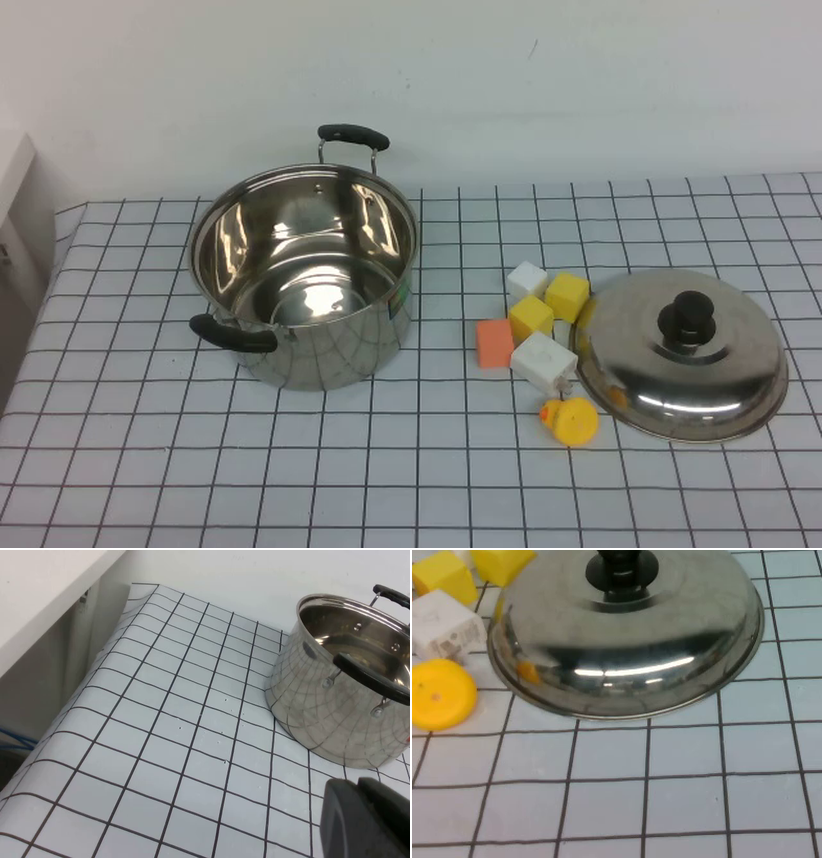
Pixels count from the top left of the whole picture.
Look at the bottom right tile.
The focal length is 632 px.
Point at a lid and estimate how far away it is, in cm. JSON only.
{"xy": [628, 628], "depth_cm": 43.5}
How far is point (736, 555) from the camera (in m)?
0.576
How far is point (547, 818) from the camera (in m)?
0.378
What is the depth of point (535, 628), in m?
0.447
